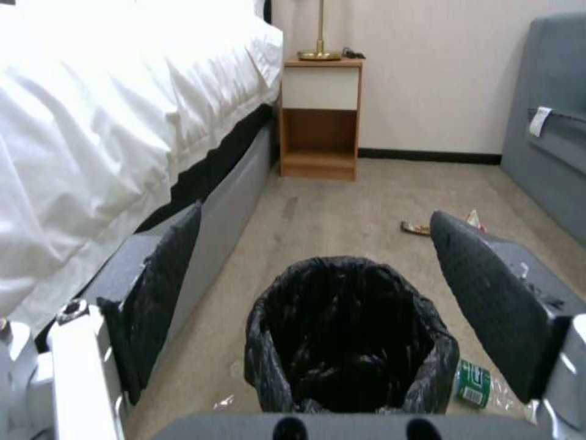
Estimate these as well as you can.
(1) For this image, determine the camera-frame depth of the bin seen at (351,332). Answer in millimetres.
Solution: I'd estimate 521 mm.
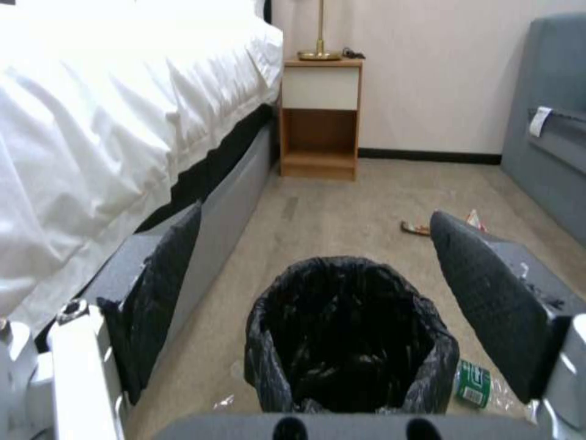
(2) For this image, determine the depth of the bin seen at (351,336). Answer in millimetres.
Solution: I'd estimate 523 mm.
